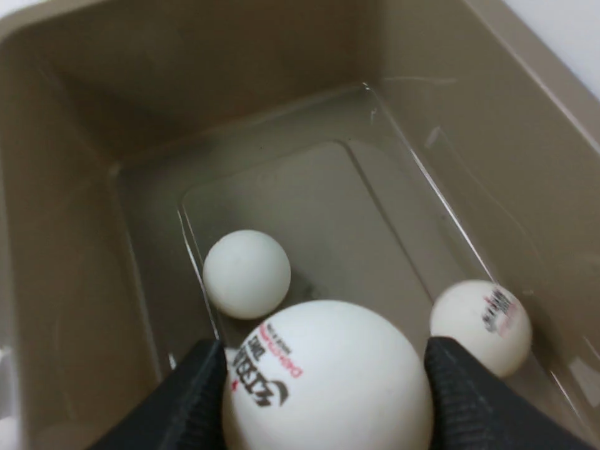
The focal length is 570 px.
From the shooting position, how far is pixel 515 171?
0.239 metres

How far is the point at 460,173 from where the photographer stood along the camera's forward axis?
0.280m

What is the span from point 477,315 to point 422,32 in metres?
0.141

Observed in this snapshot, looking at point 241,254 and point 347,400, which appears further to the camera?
point 241,254

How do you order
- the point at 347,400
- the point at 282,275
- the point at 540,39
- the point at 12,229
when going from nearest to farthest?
1. the point at 347,400
2. the point at 12,229
3. the point at 540,39
4. the point at 282,275

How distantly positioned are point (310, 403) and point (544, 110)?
0.171 meters

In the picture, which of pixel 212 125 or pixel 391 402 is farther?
pixel 212 125

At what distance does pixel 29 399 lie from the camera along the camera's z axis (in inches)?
6.42

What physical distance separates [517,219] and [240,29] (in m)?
0.167

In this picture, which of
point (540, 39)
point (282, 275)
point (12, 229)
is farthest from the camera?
point (282, 275)

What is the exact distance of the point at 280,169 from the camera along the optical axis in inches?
12.51

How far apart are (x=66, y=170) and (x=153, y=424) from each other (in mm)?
209

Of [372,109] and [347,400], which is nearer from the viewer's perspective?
[347,400]

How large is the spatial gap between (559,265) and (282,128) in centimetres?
17.3

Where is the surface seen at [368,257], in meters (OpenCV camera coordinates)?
(0.034, 0.016, 0.282)

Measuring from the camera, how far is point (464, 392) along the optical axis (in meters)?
0.093

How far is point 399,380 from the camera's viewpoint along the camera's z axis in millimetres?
94

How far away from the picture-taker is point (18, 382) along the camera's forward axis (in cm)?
16.4

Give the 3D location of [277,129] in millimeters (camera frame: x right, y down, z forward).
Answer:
(-13, -57, 335)

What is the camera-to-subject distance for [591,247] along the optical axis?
0.209 metres

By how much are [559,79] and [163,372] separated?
20.2 cm

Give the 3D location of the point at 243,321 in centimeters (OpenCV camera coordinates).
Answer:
(-2.7, 4.6, 26.8)

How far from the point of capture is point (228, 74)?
0.314 metres
